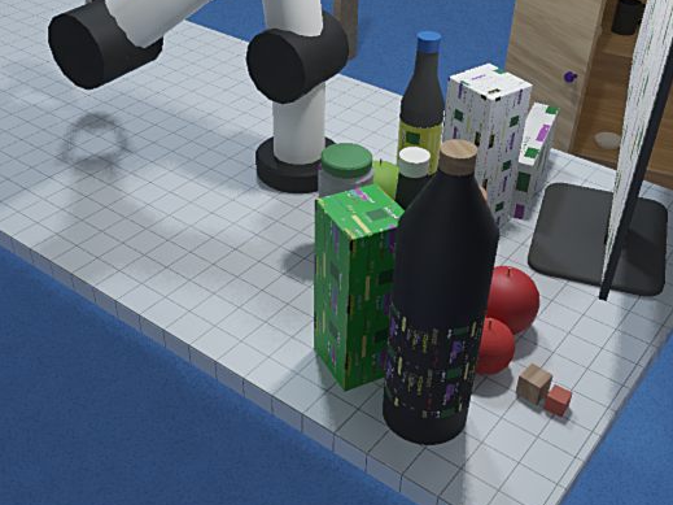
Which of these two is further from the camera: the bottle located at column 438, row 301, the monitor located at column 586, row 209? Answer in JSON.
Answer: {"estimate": "monitor"}
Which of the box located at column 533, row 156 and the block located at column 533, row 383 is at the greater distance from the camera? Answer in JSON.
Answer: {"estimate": "box"}
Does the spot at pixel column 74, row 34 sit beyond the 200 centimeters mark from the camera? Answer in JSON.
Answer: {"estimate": false}
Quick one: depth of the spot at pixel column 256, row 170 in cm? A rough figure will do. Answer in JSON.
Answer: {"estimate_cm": 120}
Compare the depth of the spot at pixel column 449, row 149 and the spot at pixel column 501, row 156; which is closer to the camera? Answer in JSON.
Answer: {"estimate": "spot at pixel column 449, row 149"}
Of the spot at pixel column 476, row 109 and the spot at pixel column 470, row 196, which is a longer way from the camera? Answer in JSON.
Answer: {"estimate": "spot at pixel column 476, row 109"}
